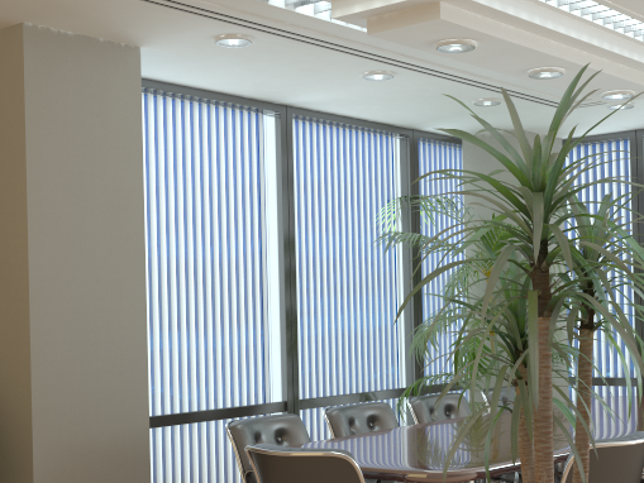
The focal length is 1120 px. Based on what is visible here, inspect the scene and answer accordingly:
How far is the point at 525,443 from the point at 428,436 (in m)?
3.11

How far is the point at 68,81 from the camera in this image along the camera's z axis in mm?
6362

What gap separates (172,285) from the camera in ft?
25.6

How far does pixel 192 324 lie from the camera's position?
7935 mm

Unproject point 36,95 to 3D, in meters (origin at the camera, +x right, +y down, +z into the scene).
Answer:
(-1.54, -0.78, 6.20)

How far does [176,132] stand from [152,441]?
7.06 ft

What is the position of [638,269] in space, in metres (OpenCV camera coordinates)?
(2.87, 0.26, 9.98)

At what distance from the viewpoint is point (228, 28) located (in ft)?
20.8

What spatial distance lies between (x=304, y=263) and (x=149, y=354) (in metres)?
1.69

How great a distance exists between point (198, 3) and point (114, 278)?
1.69 metres

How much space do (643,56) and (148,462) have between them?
3.89m

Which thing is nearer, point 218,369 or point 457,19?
point 457,19

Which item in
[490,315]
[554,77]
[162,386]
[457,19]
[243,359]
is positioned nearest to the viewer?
[490,315]

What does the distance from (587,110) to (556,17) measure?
123 inches

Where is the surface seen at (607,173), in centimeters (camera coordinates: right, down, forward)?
(267, -63, 1033)

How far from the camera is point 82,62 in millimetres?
6443

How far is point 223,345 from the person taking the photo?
8.19 metres

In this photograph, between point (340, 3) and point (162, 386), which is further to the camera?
point (162, 386)

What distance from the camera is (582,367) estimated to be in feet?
9.68

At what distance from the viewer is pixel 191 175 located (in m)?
8.07

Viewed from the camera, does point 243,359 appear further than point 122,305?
Yes

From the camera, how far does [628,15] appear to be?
20.1ft

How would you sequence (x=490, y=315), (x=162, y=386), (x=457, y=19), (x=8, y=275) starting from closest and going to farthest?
(x=490, y=315), (x=457, y=19), (x=8, y=275), (x=162, y=386)
